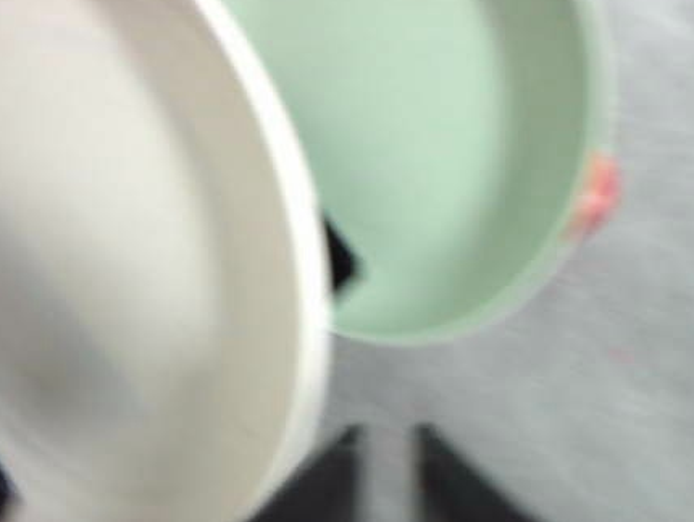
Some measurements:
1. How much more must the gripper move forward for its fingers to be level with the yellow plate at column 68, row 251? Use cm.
10.9 centimeters in the pointing direction.
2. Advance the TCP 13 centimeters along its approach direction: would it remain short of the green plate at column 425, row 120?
Yep
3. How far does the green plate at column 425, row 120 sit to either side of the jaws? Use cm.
Should be 1.4 centimeters to the right.
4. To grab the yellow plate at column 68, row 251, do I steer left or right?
Left, judging by the image.
